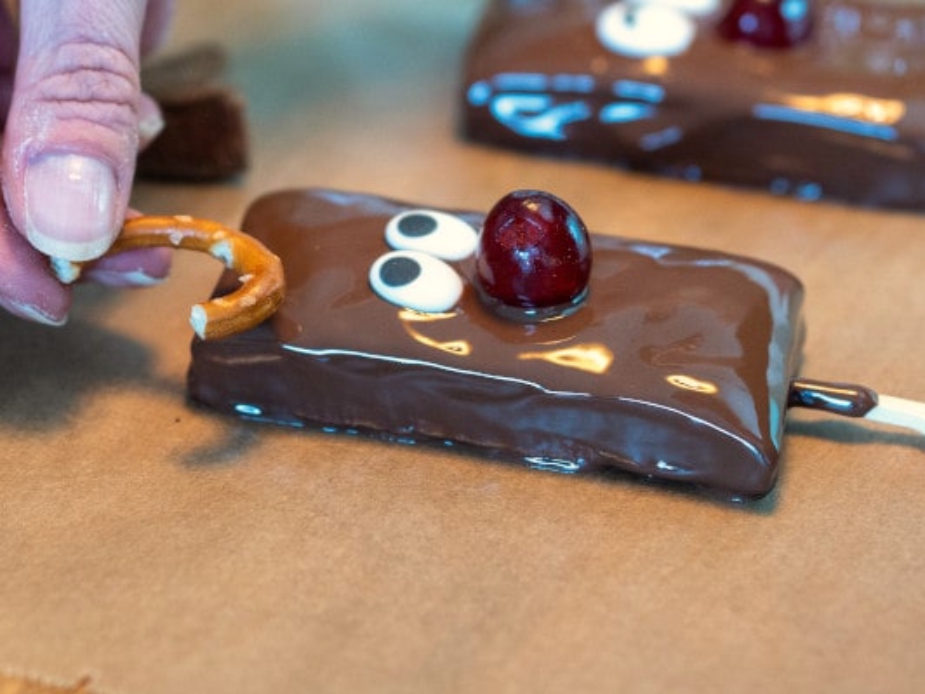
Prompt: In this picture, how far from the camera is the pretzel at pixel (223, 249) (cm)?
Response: It's about 31.3 centimeters away.

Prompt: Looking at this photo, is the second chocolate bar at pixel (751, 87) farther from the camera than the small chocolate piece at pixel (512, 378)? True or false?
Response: true

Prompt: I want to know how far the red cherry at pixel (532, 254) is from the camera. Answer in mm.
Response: That's 308 millimeters.

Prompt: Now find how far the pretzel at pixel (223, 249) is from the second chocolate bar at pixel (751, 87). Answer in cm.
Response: About 10.7 centimeters, straight-line.

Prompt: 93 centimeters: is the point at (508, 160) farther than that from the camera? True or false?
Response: false

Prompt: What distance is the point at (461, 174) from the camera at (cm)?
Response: That's 38.9 centimeters.

